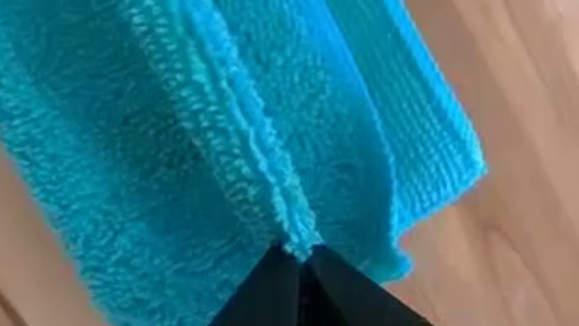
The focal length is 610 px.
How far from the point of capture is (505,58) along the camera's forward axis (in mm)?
137

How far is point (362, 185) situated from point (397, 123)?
0.050 ft

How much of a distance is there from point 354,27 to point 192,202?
0.168 feet

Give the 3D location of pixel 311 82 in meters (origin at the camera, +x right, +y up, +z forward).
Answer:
(0.004, 0.017, 0.128)

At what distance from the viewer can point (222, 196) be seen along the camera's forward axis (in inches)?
5.07

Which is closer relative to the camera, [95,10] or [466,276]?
[95,10]

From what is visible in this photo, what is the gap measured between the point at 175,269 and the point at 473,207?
0.070 metres

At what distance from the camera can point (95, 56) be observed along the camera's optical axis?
12.6cm

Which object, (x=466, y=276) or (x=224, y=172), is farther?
(x=466, y=276)

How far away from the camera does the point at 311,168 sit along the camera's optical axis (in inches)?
5.13

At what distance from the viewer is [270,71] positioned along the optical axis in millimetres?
127

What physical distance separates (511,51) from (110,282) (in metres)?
0.103

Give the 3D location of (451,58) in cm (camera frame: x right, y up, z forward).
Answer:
(3.5, 2.3, 13.7)

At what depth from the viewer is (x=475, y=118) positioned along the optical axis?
13.9cm

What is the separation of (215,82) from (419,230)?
0.059 meters

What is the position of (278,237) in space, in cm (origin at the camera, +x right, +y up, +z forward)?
(-0.3, -1.5, 12.3)

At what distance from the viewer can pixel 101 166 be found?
13.1 centimetres

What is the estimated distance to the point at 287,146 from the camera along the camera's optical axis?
0.129 m

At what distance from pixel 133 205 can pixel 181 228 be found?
0.47 inches

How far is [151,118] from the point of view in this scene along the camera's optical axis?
12.8 cm
